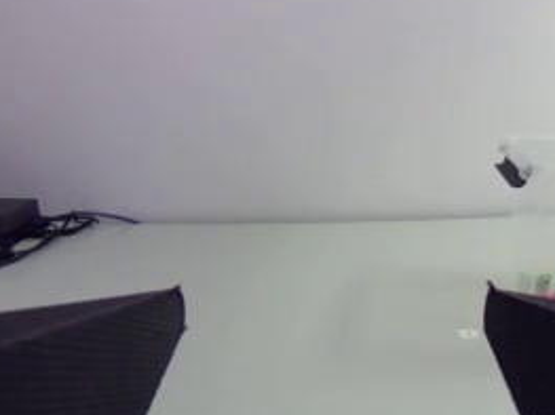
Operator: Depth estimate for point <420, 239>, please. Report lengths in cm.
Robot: approximately 69.9 cm
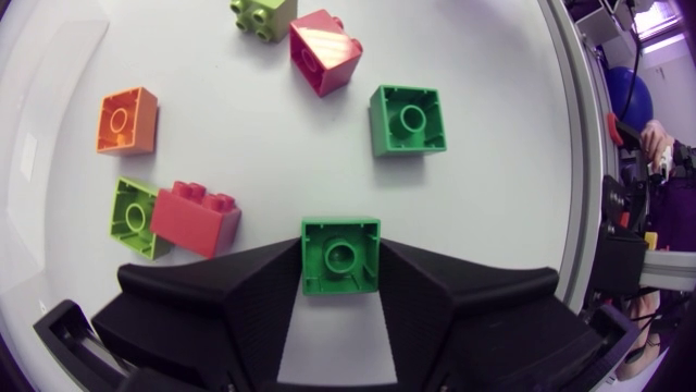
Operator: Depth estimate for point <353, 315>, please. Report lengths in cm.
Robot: approximately 12.0 cm
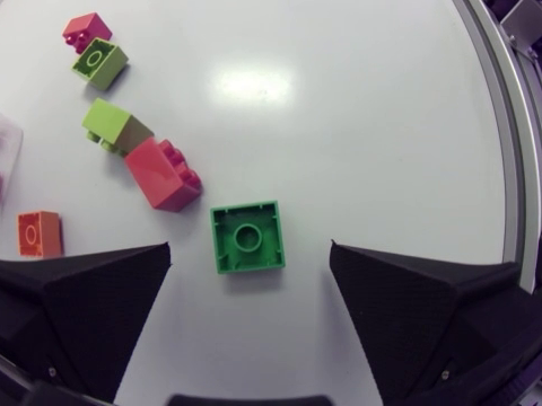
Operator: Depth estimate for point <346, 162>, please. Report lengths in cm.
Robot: approximately 14.3 cm
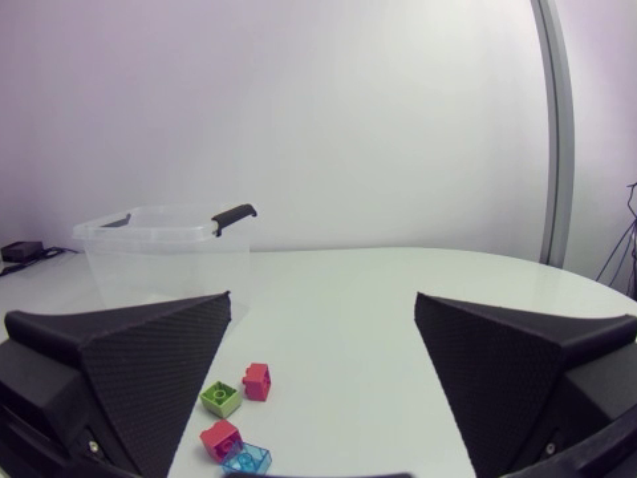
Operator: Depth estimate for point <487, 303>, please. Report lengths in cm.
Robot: approximately 45.4 cm
